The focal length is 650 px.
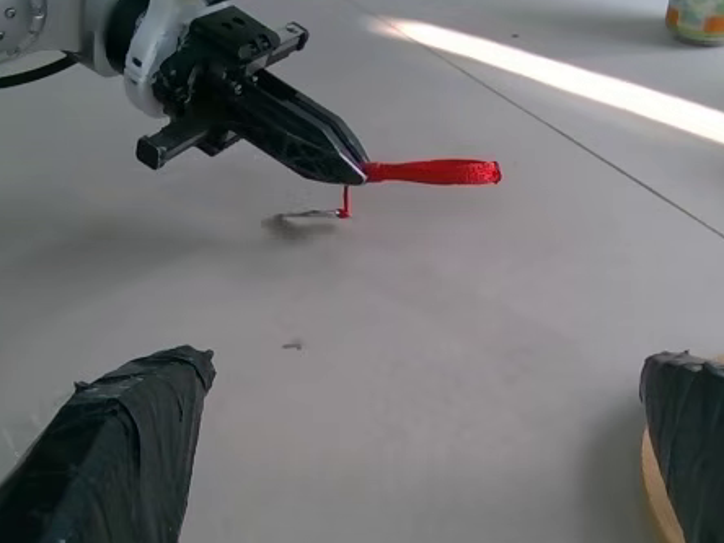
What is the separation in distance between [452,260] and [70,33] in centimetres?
21.1

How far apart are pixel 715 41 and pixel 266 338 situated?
41.0 cm

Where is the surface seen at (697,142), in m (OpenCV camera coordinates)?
(0.199, -0.076, 0.388)

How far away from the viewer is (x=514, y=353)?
10.72 inches

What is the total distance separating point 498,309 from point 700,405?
212 millimetres

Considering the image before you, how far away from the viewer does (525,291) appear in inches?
11.84

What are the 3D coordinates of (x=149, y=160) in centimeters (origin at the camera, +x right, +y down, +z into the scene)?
(-9.7, -5.0, 29.6)

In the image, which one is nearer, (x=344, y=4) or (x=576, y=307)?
(x=576, y=307)

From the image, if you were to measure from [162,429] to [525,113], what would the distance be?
0.398 metres

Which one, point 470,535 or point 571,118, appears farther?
point 571,118

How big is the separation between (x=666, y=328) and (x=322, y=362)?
0.148 metres

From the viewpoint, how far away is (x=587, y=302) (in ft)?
0.956

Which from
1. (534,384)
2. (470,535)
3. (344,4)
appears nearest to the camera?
(470,535)

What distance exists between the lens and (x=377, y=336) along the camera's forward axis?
0.288 meters

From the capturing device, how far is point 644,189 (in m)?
0.356

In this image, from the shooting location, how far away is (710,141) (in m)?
0.388

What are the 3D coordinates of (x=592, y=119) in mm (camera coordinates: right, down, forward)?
(148, -97, 421)

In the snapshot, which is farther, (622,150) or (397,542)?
(622,150)

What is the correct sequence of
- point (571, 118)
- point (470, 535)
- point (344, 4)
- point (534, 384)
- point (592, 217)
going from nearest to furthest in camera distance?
1. point (470, 535)
2. point (534, 384)
3. point (592, 217)
4. point (571, 118)
5. point (344, 4)

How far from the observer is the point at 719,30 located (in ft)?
1.572

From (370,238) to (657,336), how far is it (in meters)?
0.145

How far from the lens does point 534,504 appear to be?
0.218 metres

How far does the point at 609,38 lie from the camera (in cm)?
51.2
